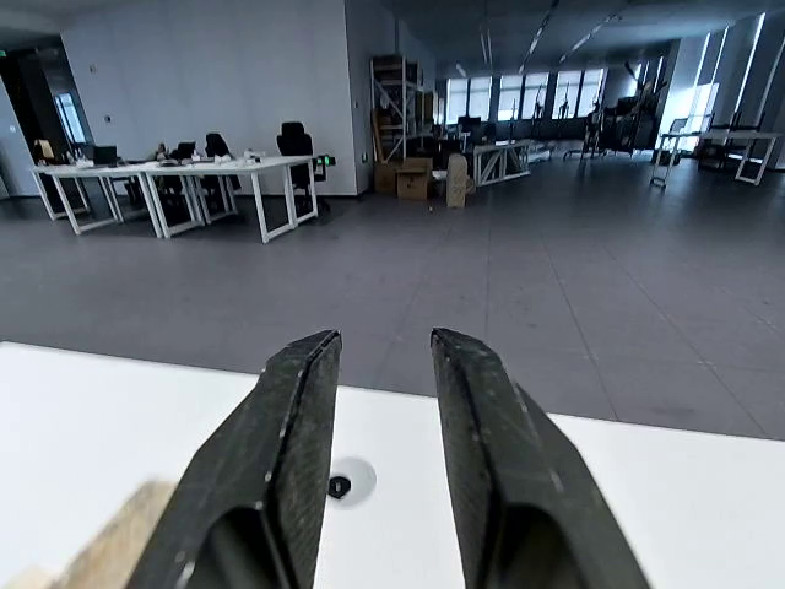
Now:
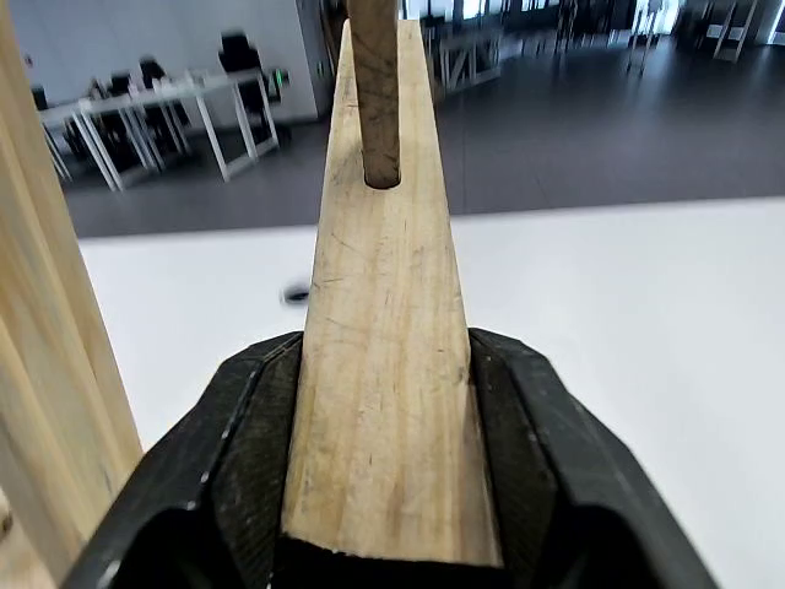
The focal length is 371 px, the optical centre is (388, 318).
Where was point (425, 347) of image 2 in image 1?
out of view
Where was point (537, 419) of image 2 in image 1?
on the gripper
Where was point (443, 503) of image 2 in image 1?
out of view
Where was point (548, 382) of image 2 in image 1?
on the gripper
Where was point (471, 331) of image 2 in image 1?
on the gripper
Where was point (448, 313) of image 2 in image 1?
out of view
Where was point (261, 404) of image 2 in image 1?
on the gripper
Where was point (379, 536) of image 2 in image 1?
out of view
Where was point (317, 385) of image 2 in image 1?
moved
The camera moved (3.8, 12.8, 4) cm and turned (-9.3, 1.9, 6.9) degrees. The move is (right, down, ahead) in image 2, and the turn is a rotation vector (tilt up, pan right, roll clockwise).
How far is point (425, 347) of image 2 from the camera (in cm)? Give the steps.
Match in image 1: out of view, so can't triangulate
Depth ≈ 8.6 cm
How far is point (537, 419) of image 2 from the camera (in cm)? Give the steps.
Match in image 1: it moves with the camera, so can't triangulate
Depth ≈ 5.8 cm
